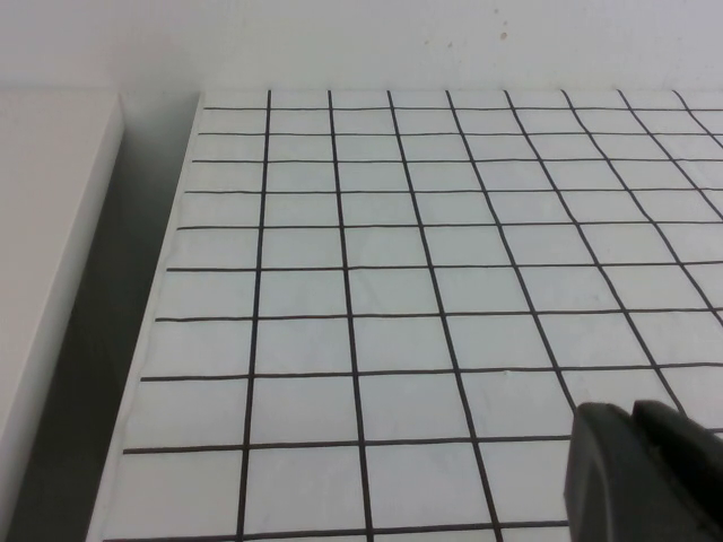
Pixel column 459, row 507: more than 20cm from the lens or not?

Yep.

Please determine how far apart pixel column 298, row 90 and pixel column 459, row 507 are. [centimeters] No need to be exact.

Somewhere around 41cm.

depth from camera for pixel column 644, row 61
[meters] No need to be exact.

The camera is 0.60m from pixel column 644, row 61.

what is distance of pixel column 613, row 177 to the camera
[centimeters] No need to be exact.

Roughly 51cm.

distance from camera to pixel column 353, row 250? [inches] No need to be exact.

That's 17in.

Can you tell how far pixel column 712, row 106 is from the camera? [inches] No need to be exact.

It's 24in away.

